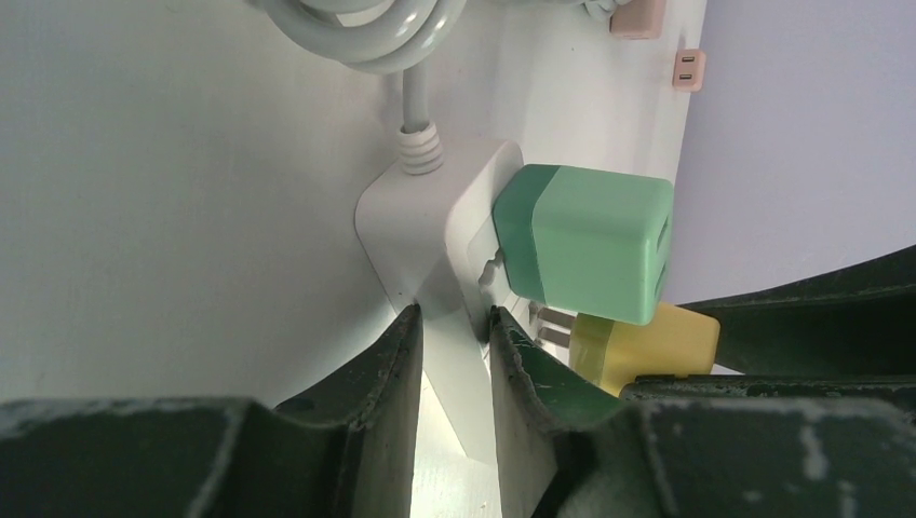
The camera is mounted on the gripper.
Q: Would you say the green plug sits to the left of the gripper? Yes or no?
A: no
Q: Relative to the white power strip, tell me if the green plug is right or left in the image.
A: right
